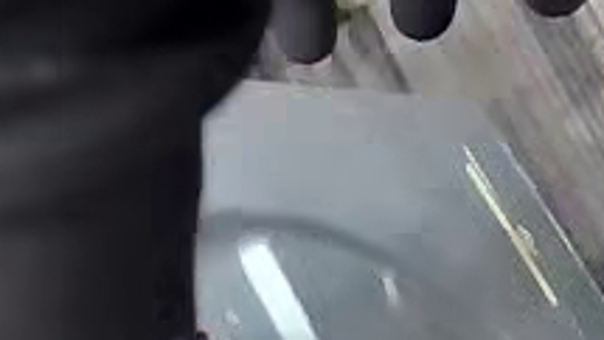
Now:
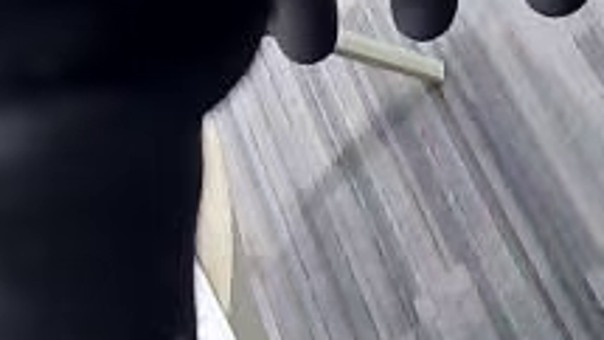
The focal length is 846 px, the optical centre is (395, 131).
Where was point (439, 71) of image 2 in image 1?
out of view
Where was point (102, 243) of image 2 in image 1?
on the gripper
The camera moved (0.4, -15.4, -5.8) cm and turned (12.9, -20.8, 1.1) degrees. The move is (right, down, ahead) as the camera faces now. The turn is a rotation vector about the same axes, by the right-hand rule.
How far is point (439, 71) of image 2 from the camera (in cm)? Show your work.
Same point in image 1: out of view, so can't triangulate
Estimated depth ≈ 85.0 cm
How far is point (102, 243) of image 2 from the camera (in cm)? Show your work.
Same point in image 1: it moves with the camera, so can't triangulate
Estimated depth ≈ 5.8 cm
